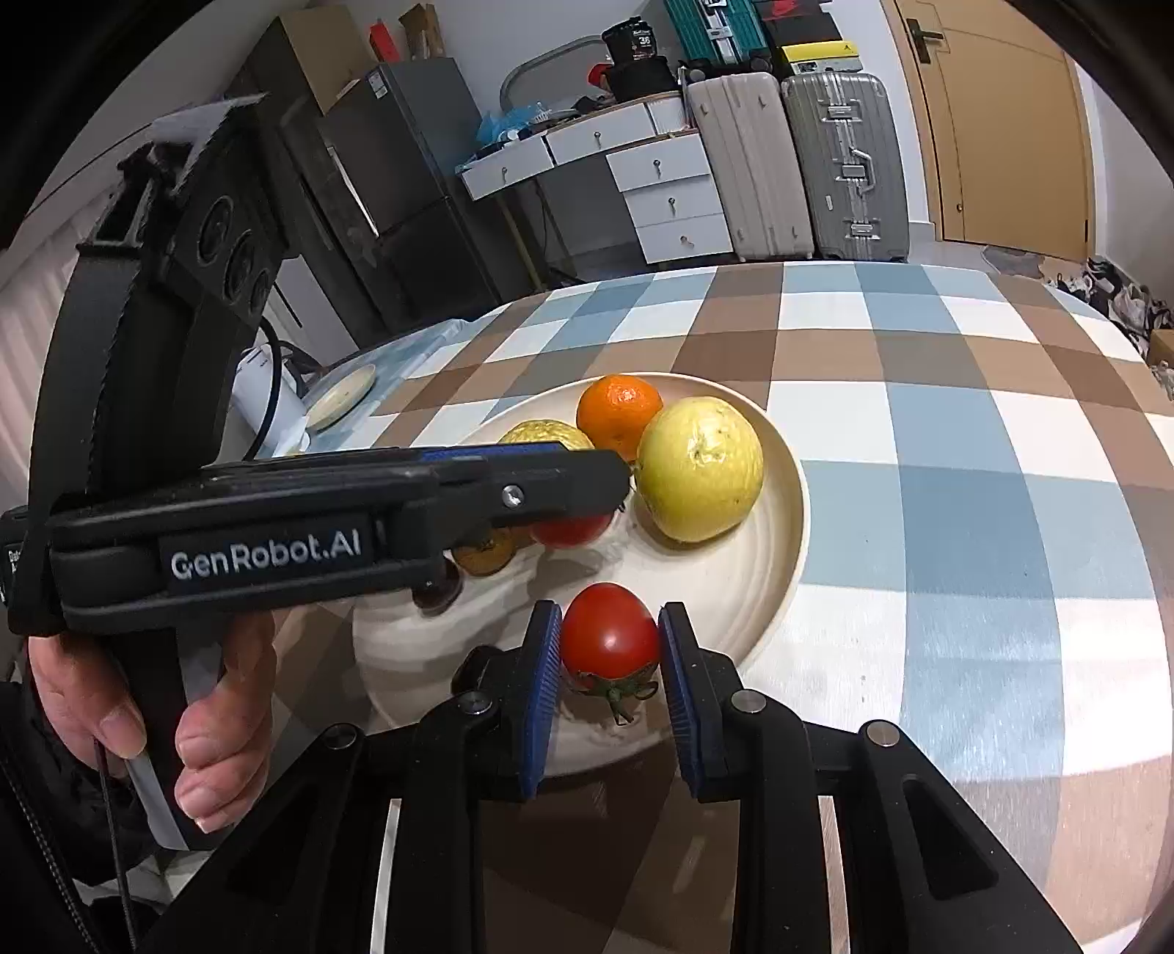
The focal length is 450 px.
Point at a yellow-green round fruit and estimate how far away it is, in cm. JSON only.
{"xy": [698, 459], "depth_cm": 14.5}
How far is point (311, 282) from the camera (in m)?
2.210
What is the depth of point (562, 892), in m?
0.100
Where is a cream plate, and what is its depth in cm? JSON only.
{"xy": [352, 389], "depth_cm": 76.7}
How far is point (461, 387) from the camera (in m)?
0.371
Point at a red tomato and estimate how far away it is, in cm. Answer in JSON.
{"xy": [609, 630], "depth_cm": 11.2}
